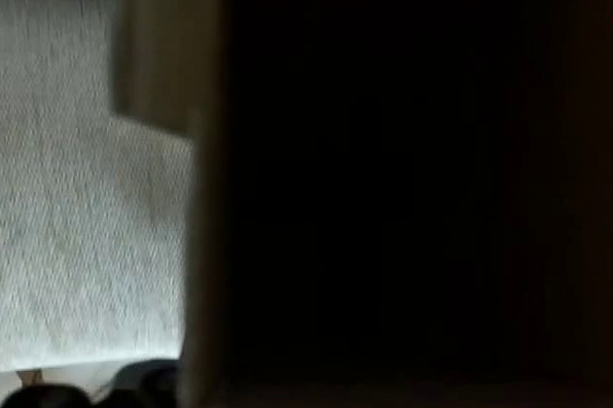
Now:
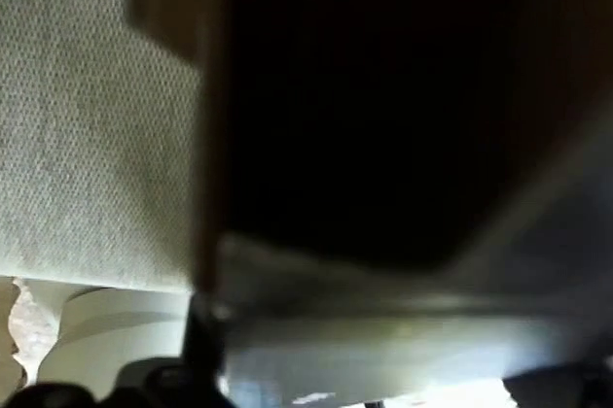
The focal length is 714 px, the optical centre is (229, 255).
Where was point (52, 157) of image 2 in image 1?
[62, 237]
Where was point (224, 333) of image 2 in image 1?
moved
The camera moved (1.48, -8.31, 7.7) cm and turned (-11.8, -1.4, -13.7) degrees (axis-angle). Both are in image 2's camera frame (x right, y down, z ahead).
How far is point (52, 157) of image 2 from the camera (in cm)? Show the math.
Same point in image 1: (62, 237)
Lens distortion: small
Without the rotation = (62, 237) rotated by (11.8, 1.4, 13.7) degrees = (102, 50)
Parallax in y = 50 - 157 = -107 px
Pixels from centre = 50 - 255 = -205 px
Depth = (focal length * move down - pixels from centre * move ahead) / parallax = (714 * (-8.31) - (-205) * 7.7) / (-107) = (-5933.34 - (-1578.5)) / (-107) = -4354.84 / (-107) = 40.7 cm
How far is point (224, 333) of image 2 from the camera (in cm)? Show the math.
Same point in image 1: it moved, so can't triangulate
Depth by eye ~ 13.3 cm
